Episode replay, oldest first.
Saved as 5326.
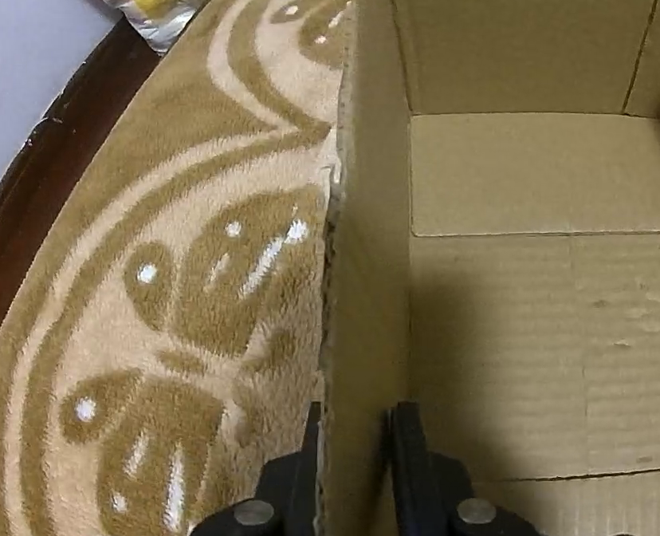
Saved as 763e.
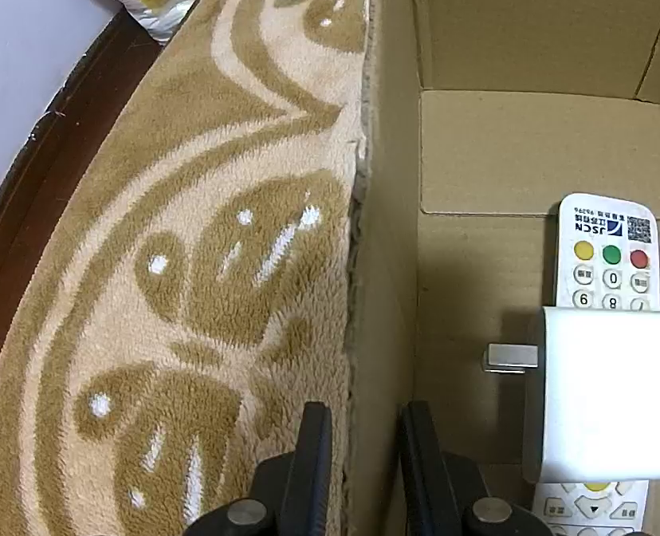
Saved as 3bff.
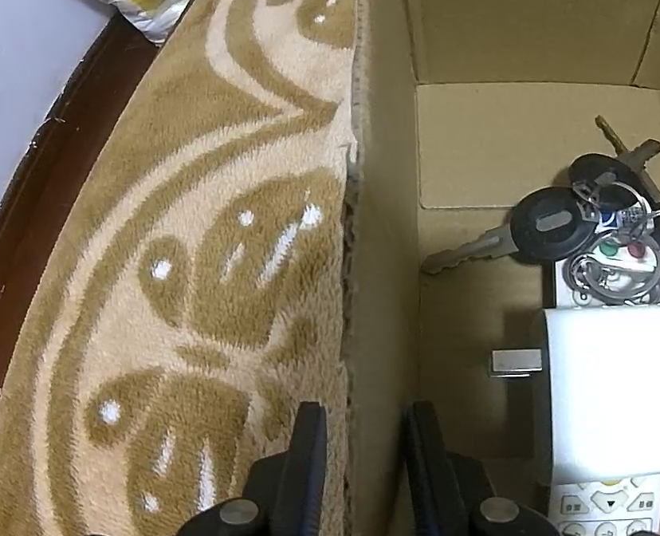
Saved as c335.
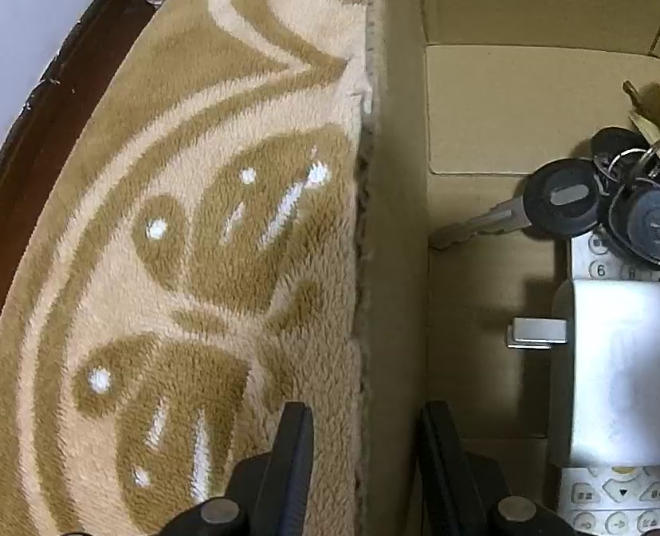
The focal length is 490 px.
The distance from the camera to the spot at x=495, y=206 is 17.4 cm.
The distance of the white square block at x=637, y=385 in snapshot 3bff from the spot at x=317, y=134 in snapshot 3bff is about 19.2 cm.
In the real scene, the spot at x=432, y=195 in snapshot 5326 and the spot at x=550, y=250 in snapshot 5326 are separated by 5.6 cm, point to point.
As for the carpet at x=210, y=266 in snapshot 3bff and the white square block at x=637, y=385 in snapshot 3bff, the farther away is the carpet.
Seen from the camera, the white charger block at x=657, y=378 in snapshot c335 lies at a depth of 10.5 cm.
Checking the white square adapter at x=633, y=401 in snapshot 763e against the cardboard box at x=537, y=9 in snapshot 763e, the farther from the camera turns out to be the cardboard box.
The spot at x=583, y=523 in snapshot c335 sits 12.2 cm from the camera.
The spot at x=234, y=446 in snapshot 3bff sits 19.6 cm from the camera.
